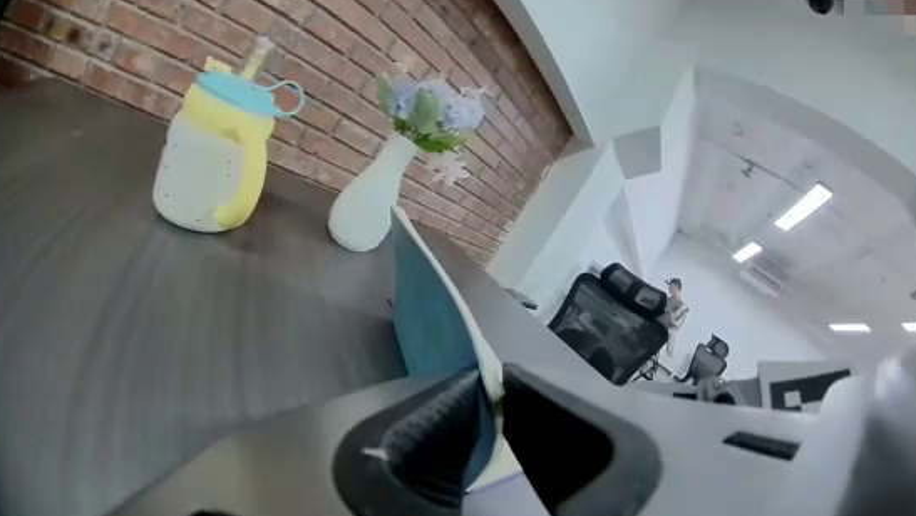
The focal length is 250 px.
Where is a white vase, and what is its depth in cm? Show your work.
Location: (360, 215)
Edges: (352, 181), (396, 203)
Span in pixels = sqrt((396 - 352)^2 + (203 - 181)^2) = 49 px
Actual span ≈ 7.9 cm
Distance = focal length * actual span / span in pixels = 250 * 7.9 / 49 = 40.3 cm
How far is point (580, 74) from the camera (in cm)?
78.2
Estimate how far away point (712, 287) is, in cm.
412.3
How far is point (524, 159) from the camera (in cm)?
103.5
